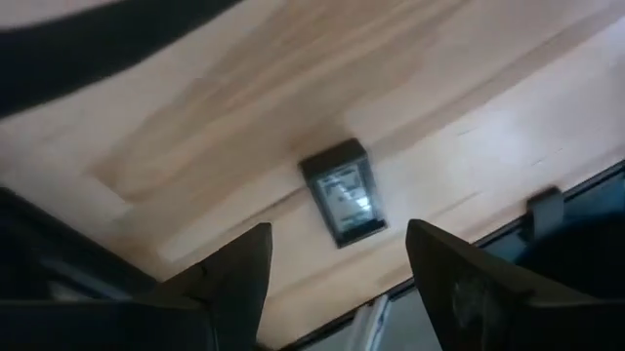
To be level with the small timer seen at [343, 203], the gripper must still advance 7.6cm.
